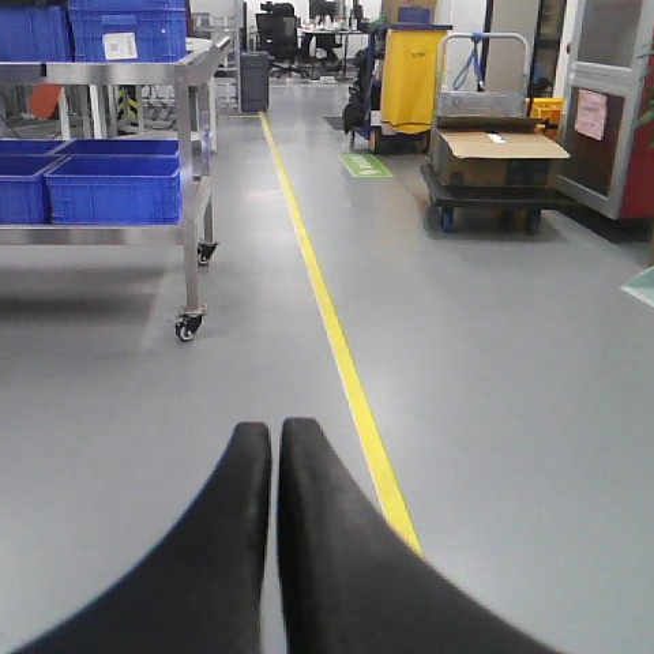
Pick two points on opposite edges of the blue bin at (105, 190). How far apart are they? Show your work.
Real span ≈ 41.4 cm
Opposite edges: (49, 190), (180, 190)
Span in pixels = 180 - 49 = 131 px
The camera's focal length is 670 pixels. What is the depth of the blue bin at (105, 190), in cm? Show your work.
Depth = focal length × real span / span in pixels = 670 × 41.4 / 131 = 211.7 cm
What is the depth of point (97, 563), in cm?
135.0
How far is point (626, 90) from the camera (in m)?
3.10
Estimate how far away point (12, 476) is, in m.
1.60
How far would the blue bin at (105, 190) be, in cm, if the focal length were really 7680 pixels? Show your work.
Depth = focal length × real span / span in pixels = 7680 × 41.4 / 131 = 2427.1 cm
